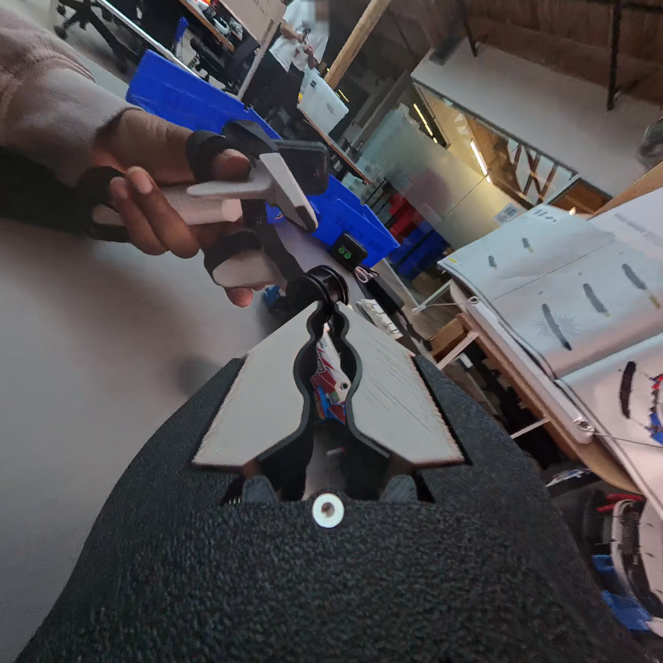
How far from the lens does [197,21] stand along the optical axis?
1999mm

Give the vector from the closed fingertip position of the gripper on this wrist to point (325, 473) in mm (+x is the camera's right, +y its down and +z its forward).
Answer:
(-5, 136, 85)

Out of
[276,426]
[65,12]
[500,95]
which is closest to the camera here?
[276,426]

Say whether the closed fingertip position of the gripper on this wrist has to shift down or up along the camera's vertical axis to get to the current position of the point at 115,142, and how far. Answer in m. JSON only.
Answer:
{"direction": "up", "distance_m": 0.119}

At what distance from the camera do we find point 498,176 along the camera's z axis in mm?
3990

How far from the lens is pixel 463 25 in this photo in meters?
4.49

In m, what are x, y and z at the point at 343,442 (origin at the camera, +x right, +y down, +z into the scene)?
(0.011, 0.099, 0.249)

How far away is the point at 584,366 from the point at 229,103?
0.68m

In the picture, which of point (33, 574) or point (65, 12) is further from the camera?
point (65, 12)

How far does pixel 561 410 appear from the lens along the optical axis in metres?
0.31

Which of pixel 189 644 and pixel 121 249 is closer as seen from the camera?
pixel 189 644

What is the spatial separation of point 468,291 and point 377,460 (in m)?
0.43

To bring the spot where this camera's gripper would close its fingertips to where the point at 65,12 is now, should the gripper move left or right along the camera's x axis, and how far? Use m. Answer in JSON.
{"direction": "left", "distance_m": 2.110}

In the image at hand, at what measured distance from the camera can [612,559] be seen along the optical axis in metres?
0.39

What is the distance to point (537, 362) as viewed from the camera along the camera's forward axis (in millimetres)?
336

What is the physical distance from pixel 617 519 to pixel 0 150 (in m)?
0.78

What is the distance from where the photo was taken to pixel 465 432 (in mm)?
71

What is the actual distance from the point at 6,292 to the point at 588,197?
187.03 inches

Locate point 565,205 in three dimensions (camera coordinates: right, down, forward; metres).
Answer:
(2.934, -1.577, 3.494)

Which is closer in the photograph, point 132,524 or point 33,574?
point 132,524

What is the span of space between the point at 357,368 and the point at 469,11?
699.3cm

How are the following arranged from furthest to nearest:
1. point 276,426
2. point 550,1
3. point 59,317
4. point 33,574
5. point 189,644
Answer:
point 550,1 > point 59,317 > point 33,574 > point 276,426 > point 189,644

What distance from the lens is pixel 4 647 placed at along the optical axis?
97 mm

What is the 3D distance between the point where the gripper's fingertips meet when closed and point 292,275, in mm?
64

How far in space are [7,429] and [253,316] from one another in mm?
201

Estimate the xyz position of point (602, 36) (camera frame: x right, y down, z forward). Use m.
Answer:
(3.058, -3.335, 3.144)

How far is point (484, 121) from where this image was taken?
4.13 m
